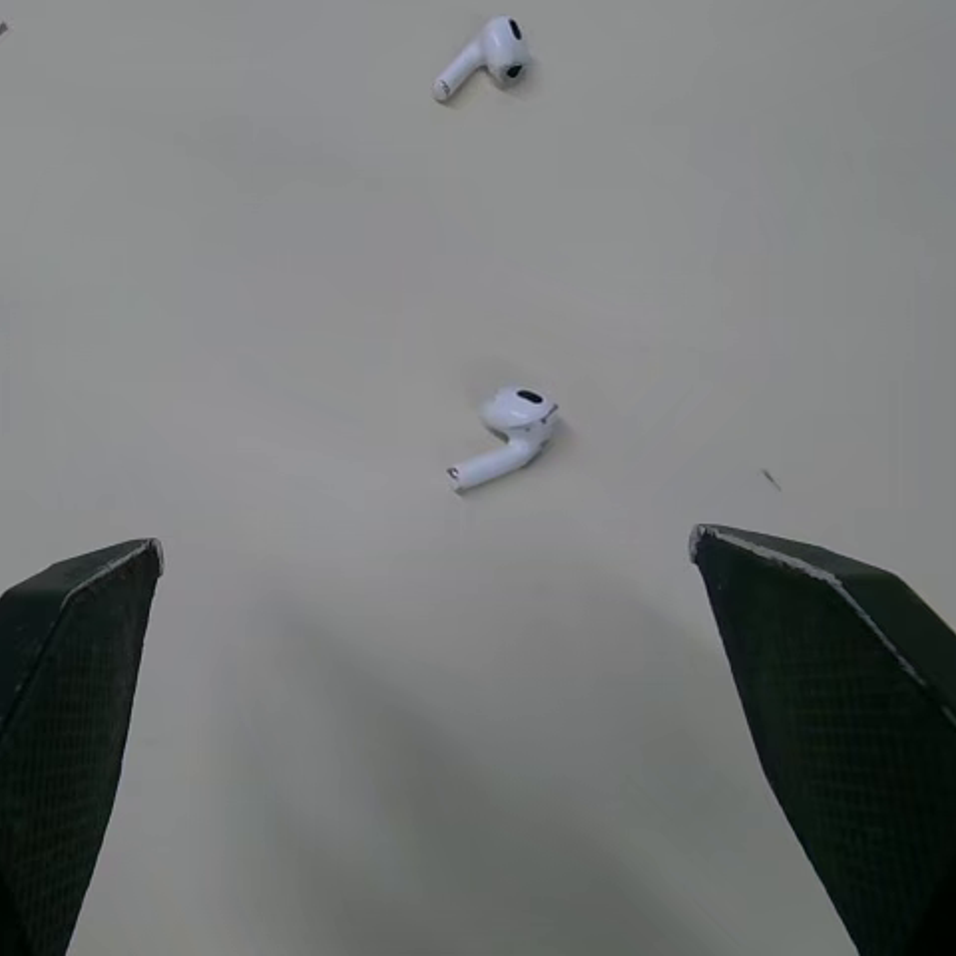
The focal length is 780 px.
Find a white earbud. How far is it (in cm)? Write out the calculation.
Pixel: (520, 417)
Opposite edges: (484, 483), (533, 391)
Size in the image = √((533 - 484)² + (483 - 391)²) = 104 px
Actual size ≈ 2.5 cm
Depth = focal length · actual size / size in the image = 780 · 2.5 / 104 = 18.8 cm
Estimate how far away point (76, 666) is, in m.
0.074
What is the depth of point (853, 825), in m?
0.071
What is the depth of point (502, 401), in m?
0.180
